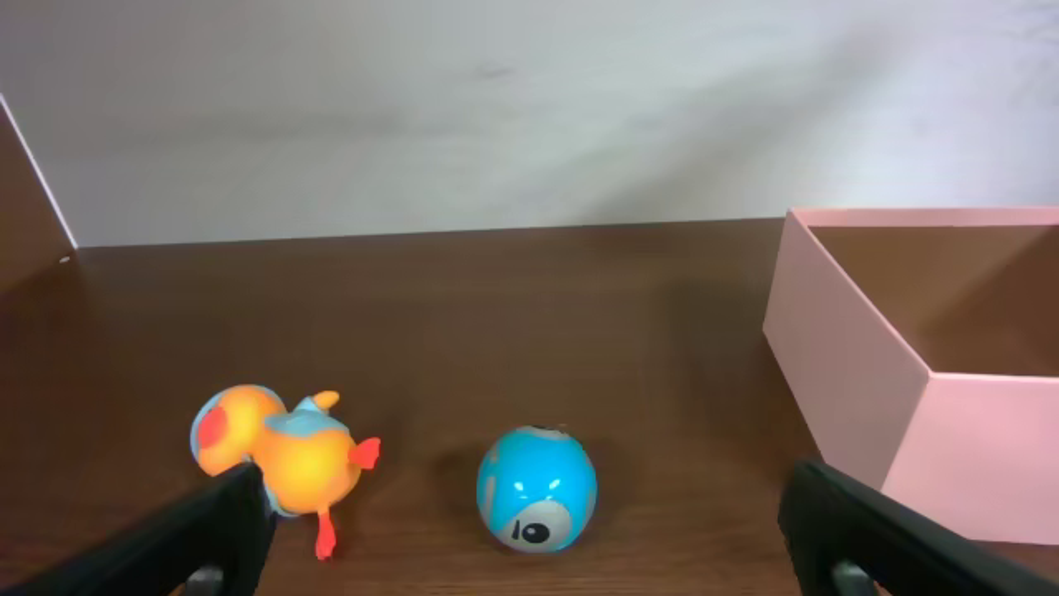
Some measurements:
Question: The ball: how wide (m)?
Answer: 0.056

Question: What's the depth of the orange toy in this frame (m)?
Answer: 0.273

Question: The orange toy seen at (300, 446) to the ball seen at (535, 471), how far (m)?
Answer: 0.123

